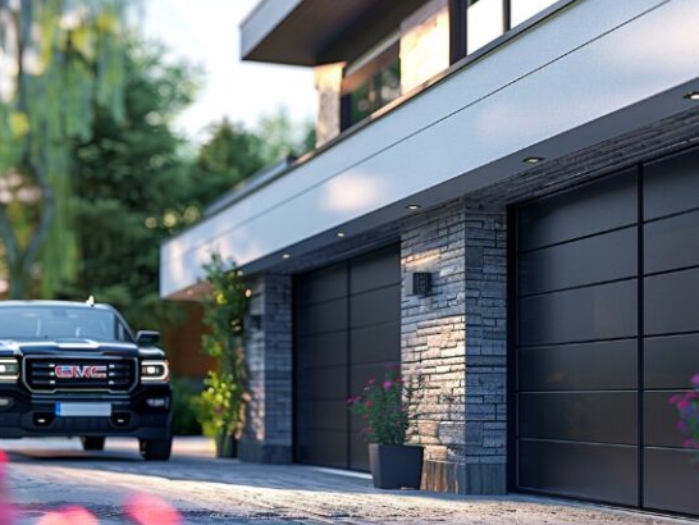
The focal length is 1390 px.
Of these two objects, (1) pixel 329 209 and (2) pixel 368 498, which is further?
(1) pixel 329 209

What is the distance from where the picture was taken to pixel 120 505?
10.9 meters

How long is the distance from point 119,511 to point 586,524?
11.2ft

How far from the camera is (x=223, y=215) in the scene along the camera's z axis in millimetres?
19562

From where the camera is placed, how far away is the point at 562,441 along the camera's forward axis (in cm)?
1213

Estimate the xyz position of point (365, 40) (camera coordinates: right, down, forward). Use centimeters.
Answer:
(21, -292, 1840)

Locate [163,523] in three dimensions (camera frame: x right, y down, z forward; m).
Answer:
(-0.33, 0.46, 2.47)

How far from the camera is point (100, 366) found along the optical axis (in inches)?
627

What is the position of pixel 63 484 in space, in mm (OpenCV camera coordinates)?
(-2679, 2081, 13092)

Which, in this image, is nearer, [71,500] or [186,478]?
[71,500]

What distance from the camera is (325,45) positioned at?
19720 millimetres

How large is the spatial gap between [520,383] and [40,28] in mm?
19405

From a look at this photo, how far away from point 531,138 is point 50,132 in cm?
2134

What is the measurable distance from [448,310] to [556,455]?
5.95 ft

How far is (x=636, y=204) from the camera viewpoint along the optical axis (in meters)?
11.0

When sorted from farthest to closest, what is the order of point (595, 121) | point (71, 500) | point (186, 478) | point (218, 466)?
1. point (218, 466)
2. point (186, 478)
3. point (71, 500)
4. point (595, 121)

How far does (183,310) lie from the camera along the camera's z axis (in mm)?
35639

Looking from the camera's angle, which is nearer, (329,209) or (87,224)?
(329,209)

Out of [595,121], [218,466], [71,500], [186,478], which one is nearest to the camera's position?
[595,121]

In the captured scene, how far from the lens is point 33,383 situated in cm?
1558

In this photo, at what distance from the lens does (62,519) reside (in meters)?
2.40

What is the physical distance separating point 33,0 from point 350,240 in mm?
15956

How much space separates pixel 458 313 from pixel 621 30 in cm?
434
